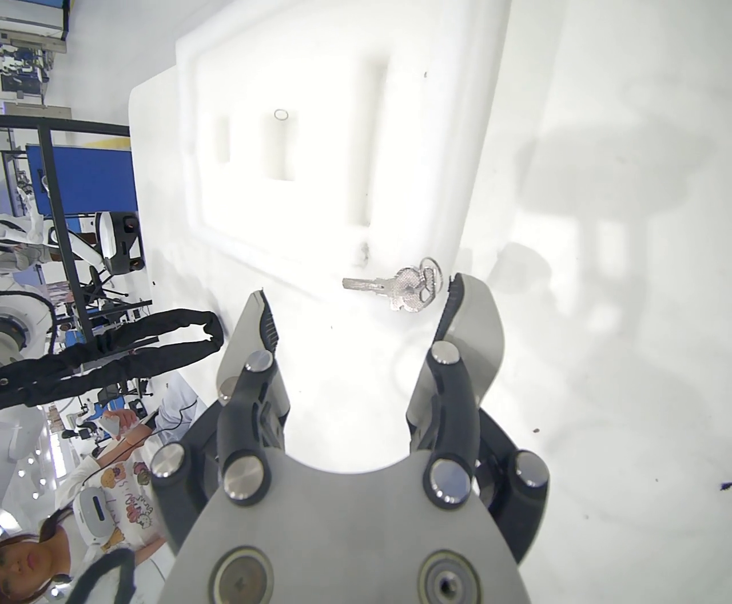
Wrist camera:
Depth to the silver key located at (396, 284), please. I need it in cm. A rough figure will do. Roughly 15 cm.
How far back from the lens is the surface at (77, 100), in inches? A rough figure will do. 148 in or so.
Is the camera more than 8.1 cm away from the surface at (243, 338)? yes
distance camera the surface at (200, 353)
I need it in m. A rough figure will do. Somewhere near 0.39 m.
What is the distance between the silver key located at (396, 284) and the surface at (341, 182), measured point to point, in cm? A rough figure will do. Roughly 8 cm.
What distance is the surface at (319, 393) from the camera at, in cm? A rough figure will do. Estimated at 31 cm.
